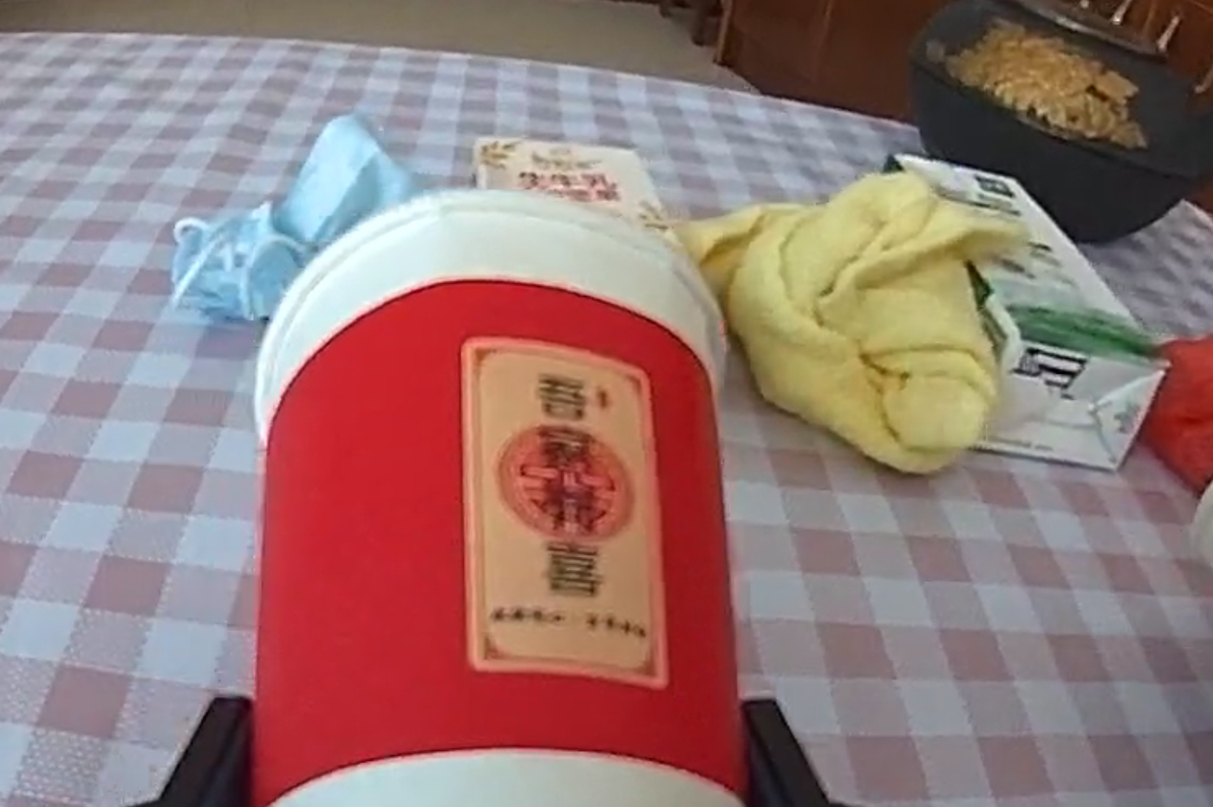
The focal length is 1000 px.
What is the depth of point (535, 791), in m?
0.083
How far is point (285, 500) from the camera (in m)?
0.108
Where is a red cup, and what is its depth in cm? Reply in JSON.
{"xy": [501, 698], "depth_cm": 8.6}
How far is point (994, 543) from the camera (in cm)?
22.0
